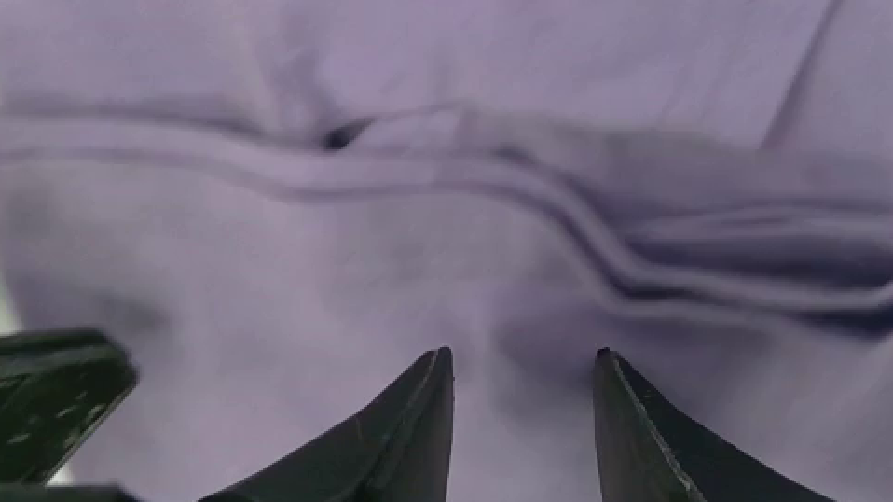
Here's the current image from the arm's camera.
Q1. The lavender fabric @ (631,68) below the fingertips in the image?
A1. No.

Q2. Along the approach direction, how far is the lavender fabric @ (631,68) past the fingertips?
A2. 3.7 centimeters from the fingertips.

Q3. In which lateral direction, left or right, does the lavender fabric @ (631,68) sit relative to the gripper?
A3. Right, that's it.

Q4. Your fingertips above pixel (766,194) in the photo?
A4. No.

